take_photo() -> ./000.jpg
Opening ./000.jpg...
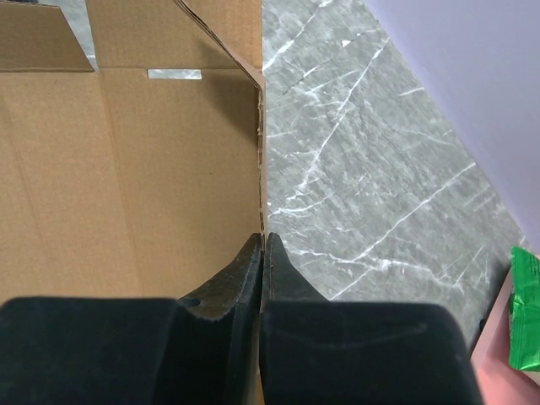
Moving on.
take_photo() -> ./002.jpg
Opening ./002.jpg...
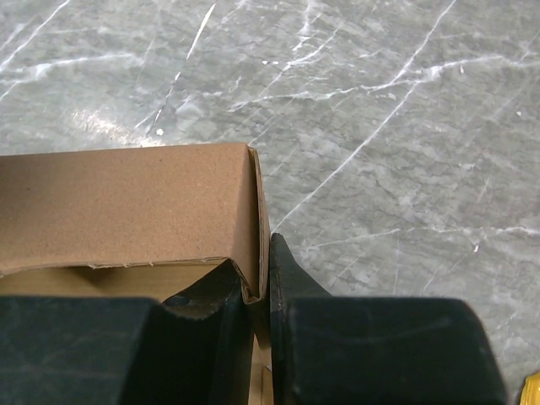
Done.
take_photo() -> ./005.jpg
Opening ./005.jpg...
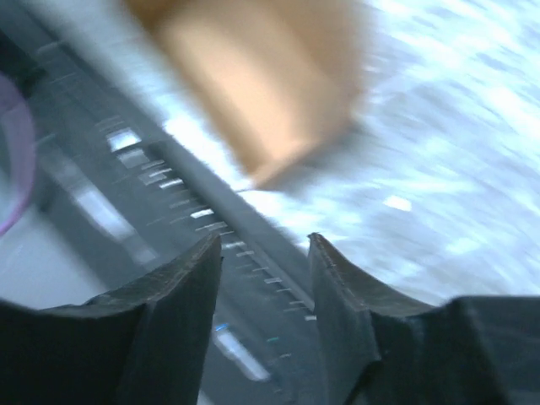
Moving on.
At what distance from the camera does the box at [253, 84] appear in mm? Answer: around 269 millimetres
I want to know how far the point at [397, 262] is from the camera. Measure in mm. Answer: around 244 millimetres
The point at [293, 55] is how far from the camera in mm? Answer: around 262 millimetres
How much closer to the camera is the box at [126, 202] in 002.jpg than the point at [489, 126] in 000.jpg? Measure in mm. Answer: 412 millimetres
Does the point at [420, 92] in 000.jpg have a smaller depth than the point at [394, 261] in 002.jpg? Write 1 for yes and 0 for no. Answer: 0
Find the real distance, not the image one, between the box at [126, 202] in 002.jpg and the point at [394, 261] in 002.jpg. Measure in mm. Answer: around 282 millimetres
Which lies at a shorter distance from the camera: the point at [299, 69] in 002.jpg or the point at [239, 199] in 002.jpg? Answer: the point at [239, 199] in 002.jpg
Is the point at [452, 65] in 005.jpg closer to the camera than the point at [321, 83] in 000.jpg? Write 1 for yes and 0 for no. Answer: 1
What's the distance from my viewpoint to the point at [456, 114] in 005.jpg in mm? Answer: around 236 millimetres
